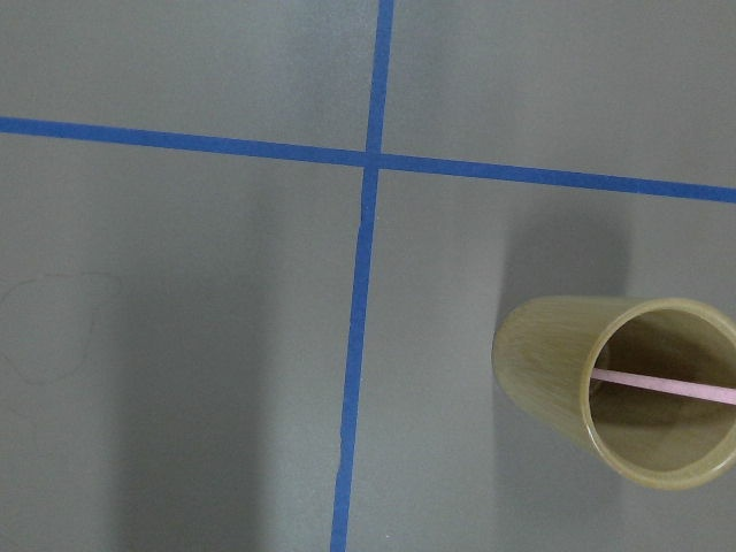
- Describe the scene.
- A tan cup with a thin pale pink stick in it is at the lower right, on a plain grey surface. Two blue lines cross on the surface, and soft shadows fall across it.
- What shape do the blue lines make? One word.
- Cross
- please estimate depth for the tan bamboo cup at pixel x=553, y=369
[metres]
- roughly 0.254m
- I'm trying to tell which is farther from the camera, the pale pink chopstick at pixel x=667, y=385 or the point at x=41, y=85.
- the point at x=41, y=85
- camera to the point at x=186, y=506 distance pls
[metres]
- roughly 0.340m
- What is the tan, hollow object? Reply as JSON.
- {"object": "cup"}
